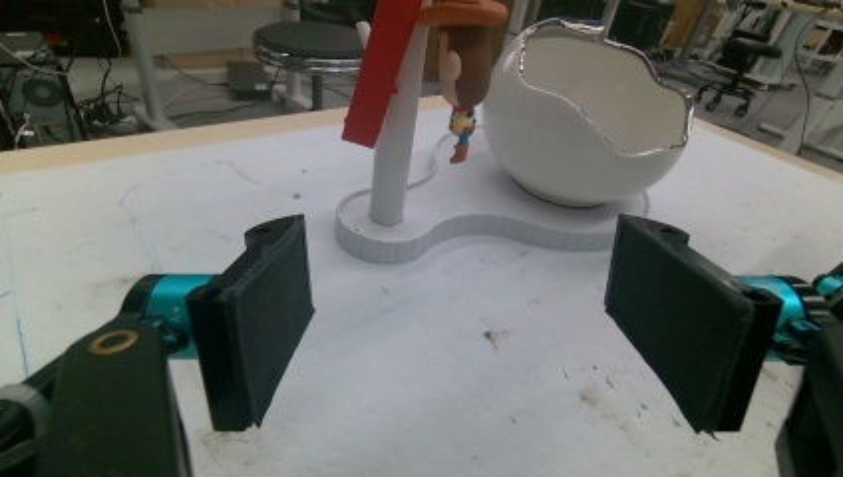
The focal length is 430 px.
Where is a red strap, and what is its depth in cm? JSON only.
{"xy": [394, 24], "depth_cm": 17.6}
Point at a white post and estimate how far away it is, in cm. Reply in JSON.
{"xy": [394, 148], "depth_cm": 22.4}
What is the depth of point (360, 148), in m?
0.354
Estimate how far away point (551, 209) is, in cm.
28.9
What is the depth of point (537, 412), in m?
0.180
